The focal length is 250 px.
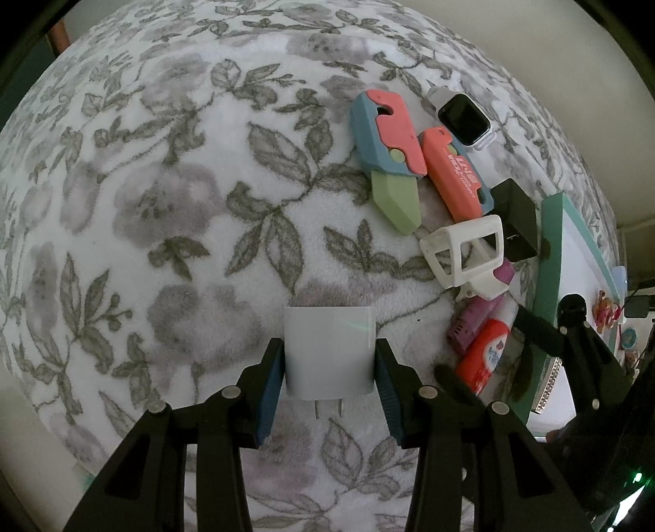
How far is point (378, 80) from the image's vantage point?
15.9 centimetres

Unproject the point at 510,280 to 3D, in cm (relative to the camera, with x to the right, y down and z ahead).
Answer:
(13.7, -0.1, 15.2)

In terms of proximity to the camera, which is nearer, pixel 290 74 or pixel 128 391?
pixel 128 391

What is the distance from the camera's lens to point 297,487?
0.383 ft

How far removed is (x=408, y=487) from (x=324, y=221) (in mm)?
192

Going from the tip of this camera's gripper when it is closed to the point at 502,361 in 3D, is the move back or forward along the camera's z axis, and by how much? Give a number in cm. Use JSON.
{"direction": "forward", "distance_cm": 2.4}

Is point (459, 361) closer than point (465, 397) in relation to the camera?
No

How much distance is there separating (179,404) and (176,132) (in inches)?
6.67

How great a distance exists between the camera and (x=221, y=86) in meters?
0.133

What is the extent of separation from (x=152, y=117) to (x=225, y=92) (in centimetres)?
5.8

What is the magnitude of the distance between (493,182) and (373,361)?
182 mm

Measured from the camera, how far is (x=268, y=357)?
0.334 feet

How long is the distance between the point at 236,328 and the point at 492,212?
184 mm

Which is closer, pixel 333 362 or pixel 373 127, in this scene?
pixel 333 362

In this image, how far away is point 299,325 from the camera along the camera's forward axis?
10.8cm

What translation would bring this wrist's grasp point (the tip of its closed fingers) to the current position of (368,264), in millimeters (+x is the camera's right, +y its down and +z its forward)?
(24, -44, 9)

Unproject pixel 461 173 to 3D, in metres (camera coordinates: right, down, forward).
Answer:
(0.089, -0.071, 0.137)

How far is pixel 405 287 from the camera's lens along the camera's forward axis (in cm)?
14.2

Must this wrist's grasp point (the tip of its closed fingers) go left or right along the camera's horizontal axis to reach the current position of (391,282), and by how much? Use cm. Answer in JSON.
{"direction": "right", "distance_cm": 3.8}

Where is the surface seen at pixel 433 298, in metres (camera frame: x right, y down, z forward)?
(0.066, 0.011, 0.146)

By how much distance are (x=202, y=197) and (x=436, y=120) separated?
0.189 m

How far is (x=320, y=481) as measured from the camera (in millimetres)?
120

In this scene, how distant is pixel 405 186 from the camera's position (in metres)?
0.135

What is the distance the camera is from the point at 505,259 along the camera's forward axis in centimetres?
15.2

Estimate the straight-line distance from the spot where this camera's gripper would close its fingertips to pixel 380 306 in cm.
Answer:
3.8
